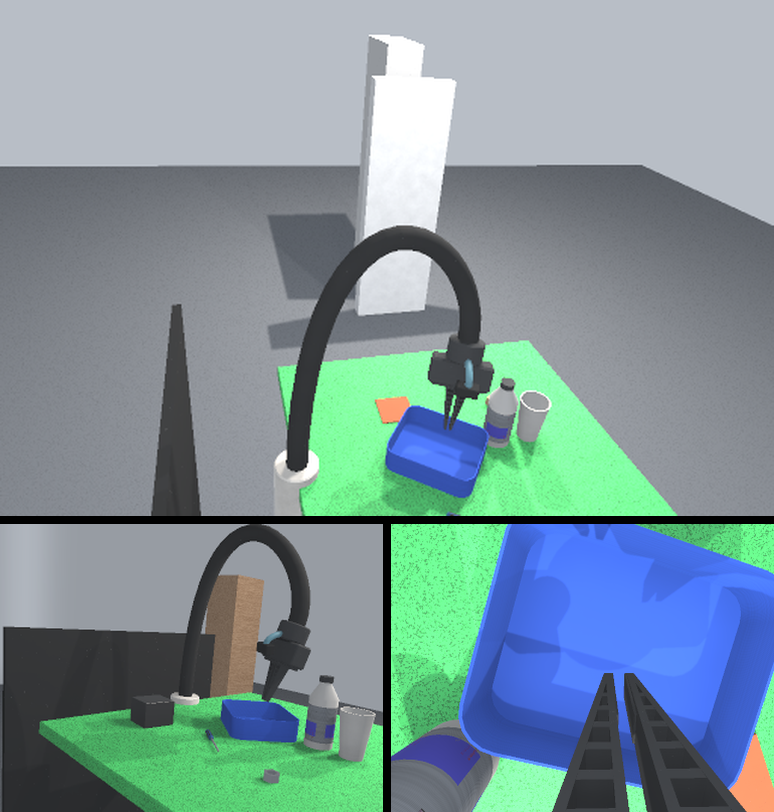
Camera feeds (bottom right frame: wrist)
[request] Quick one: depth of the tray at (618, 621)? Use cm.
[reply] approx. 18.5 cm
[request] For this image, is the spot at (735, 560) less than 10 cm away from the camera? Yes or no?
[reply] no
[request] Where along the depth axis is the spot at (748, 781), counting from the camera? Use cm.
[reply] approx. 21.0 cm
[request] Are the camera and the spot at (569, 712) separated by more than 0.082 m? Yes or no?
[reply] yes
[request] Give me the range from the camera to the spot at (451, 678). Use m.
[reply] approx. 0.195 m
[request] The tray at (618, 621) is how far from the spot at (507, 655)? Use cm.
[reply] approx. 9.3 cm
